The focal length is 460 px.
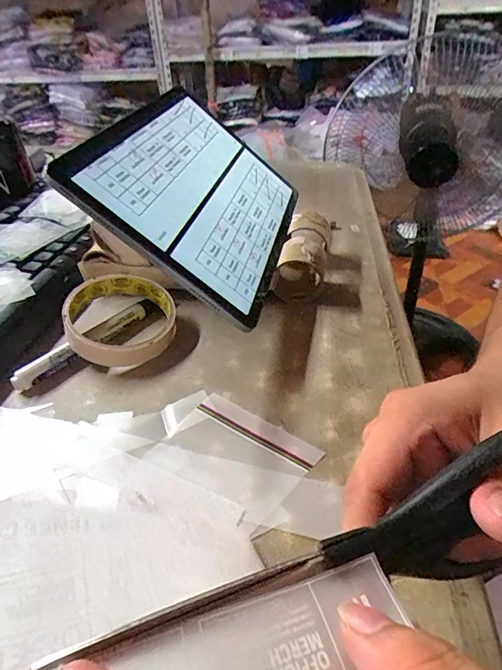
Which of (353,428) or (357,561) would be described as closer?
(357,561)

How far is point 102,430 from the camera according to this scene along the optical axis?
11.60 inches

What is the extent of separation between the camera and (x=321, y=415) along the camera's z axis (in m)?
0.294

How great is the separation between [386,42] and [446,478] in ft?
7.658

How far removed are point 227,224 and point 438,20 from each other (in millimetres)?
2078

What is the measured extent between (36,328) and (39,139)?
2.478 m

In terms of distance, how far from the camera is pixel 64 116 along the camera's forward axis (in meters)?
2.297

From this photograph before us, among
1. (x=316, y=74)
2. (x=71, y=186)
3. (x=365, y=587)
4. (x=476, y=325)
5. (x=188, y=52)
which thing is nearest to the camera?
(x=365, y=587)

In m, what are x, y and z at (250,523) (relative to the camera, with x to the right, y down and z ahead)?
(0.000, 0.098, 0.238)

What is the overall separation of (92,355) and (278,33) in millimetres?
2229

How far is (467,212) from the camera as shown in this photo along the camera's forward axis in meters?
1.833

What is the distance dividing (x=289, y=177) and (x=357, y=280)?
0.288m

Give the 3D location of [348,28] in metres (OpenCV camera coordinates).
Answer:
(0.443, -1.384, 2.074)

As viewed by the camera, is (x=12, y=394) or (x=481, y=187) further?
(x=481, y=187)

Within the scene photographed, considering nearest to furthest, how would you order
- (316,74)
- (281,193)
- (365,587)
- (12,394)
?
(365,587) < (12,394) < (281,193) < (316,74)

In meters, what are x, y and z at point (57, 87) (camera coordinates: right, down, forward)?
(-0.883, -1.133, 2.098)

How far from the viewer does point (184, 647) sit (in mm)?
125

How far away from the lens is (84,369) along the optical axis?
346 mm

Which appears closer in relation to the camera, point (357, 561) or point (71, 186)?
point (357, 561)

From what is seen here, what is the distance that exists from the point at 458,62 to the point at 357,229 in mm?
1933

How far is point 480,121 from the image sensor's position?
199.9 cm

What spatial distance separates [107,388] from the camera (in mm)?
330

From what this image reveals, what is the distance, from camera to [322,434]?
0.282m
